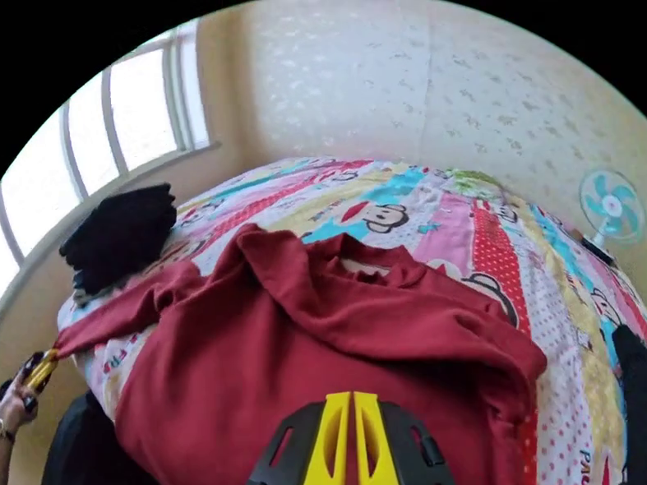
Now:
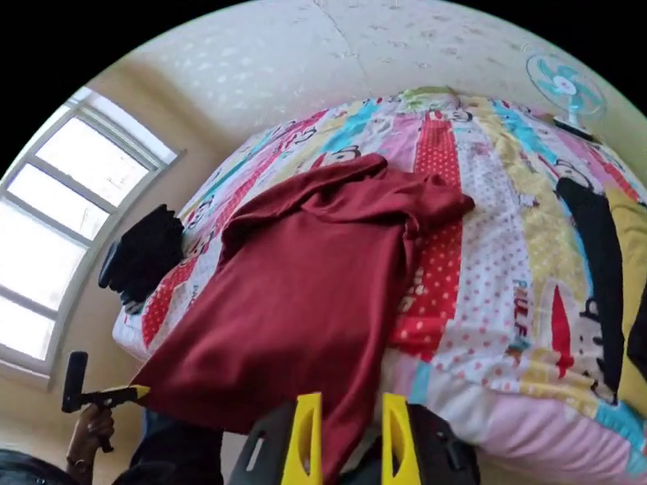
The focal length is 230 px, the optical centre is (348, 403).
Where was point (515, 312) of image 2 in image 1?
out of view
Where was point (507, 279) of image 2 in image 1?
[576, 450]
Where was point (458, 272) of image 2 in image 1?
[535, 433]
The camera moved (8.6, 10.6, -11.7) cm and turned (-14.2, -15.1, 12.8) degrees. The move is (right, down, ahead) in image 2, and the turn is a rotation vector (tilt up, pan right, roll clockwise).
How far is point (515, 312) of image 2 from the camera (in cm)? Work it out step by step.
In image 1: out of view, so can't triangulate
Depth by eye ~ 20.9 cm
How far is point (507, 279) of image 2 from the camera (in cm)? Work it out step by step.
In image 1: (576, 450)
Lens distortion: too large to triangulate
Depth by eye ~ 21.9 cm
